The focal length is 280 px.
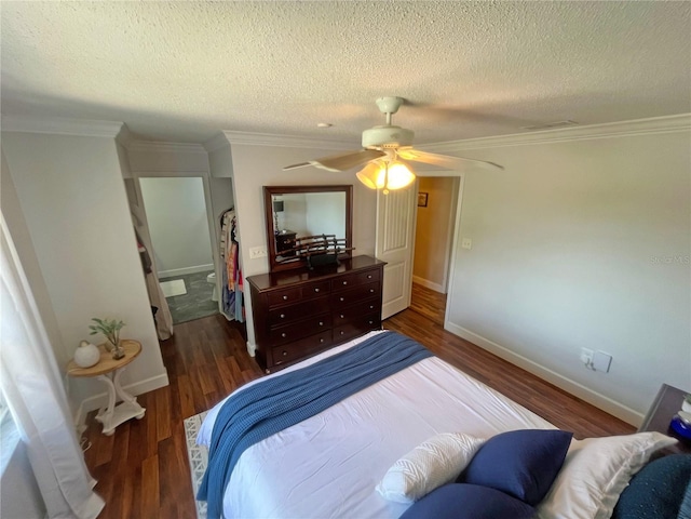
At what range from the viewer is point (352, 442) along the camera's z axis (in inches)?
54.7

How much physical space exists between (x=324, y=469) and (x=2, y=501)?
142cm

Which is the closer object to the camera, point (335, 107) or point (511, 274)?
point (335, 107)

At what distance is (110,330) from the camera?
2.14 metres

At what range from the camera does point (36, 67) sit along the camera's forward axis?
1.02m

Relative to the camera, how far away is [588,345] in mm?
2453

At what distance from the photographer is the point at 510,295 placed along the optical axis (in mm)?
2955

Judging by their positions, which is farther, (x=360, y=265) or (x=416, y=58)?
(x=360, y=265)

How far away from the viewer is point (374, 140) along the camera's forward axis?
1326 mm

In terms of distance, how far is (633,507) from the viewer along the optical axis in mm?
929

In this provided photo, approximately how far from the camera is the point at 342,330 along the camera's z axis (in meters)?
3.19

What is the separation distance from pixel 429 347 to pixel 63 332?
339 cm

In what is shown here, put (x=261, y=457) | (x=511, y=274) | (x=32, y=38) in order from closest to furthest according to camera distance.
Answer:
1. (x=32, y=38)
2. (x=261, y=457)
3. (x=511, y=274)

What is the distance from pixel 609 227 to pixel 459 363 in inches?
71.0

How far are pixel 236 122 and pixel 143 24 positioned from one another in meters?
1.40

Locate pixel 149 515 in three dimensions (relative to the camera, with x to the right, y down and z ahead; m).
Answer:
(-1.15, 1.49, 1.65)

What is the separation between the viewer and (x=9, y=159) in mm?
1799

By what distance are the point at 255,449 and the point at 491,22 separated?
1.83 m

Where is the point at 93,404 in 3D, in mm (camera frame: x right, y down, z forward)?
(-2132, 1228, 2381)

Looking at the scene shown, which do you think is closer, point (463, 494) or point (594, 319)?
point (463, 494)

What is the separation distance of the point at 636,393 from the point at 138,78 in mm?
3793

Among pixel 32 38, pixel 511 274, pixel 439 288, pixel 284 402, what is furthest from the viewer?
pixel 439 288

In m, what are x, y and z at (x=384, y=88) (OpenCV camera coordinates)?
(0.17, -0.76, 1.25)
